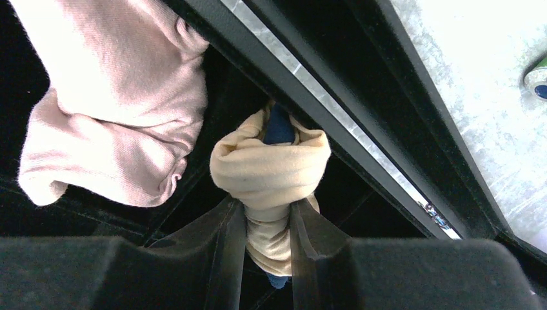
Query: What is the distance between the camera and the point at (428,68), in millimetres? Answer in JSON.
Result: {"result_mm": 198}
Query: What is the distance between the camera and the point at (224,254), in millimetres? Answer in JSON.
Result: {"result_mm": 81}
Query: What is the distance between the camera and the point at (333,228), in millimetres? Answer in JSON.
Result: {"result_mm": 86}
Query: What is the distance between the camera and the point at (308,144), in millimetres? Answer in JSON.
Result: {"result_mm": 102}
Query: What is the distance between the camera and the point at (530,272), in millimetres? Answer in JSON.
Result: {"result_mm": 158}
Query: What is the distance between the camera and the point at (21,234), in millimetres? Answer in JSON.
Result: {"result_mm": 145}
